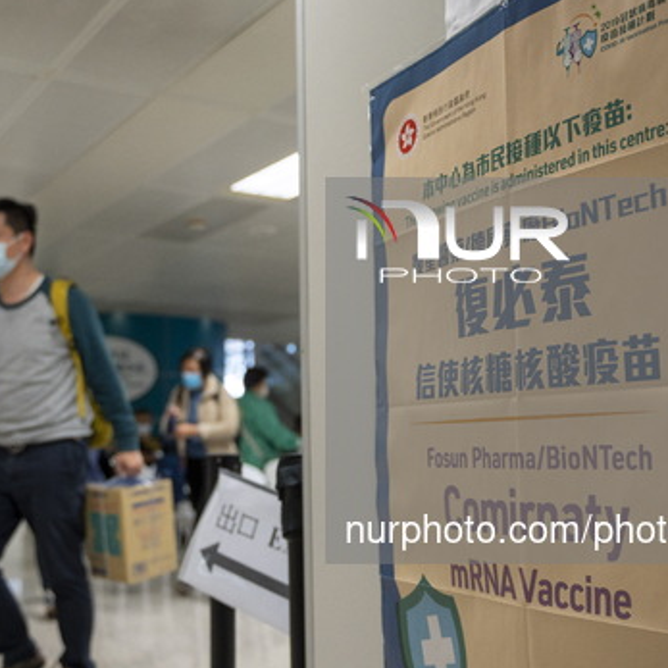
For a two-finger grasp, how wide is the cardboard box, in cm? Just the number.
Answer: 29
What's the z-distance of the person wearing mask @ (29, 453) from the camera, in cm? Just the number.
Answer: 389
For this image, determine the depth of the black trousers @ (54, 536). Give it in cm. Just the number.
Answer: 384
